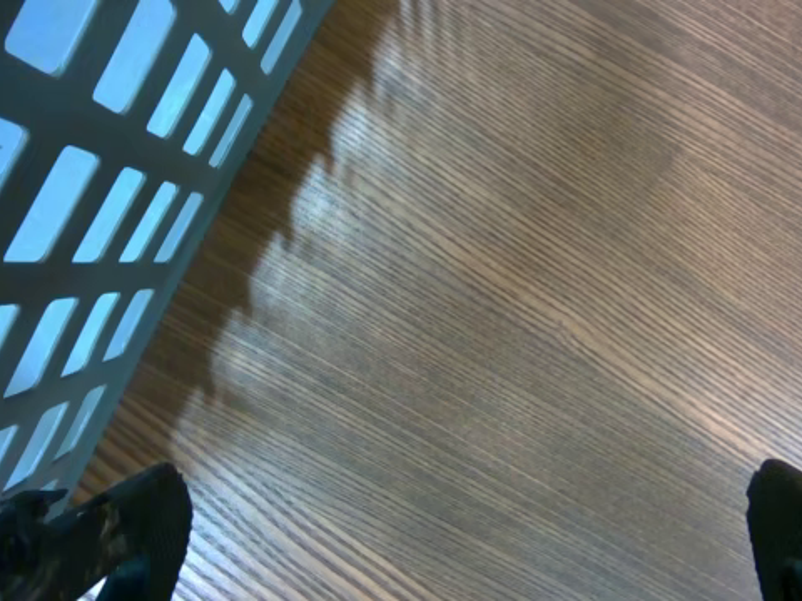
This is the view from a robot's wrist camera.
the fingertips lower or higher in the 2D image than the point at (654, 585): Higher
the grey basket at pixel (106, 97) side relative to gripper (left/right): Left
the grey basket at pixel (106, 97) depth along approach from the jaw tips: 6.8 cm
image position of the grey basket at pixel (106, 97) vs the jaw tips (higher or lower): Higher
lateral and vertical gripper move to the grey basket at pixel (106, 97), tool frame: Left by 8.8 cm, up by 5.9 cm
